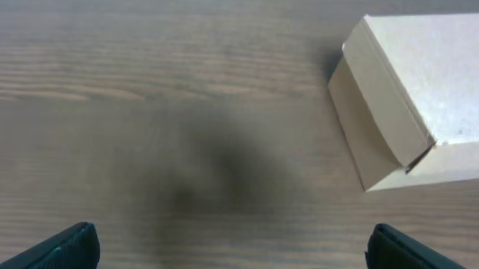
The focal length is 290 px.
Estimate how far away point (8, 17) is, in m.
0.377
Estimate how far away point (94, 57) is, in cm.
35.2
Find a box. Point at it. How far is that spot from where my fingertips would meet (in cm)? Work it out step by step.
Where the fingertips would meet: at (227, 239), depth ≈ 9.5 cm
Box: at (423, 82), depth ≈ 21.9 cm
Ahead = object depth − fingertip depth = 21.9 − 9.5 = 12.4 cm
Right of the fingertips ≈ 14.7 cm
Down from the fingertips ≈ -7.5 cm
Distance = √(ahead² + right² + down²) = √(12.4² + 14.7² + (-7.5)²) = 20.6 cm
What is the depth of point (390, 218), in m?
0.274
